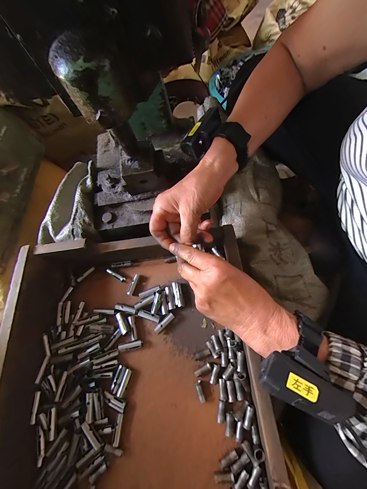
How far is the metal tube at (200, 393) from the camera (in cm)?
29.2
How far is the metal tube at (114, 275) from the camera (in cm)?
37.5
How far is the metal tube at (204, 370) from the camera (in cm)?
30.3
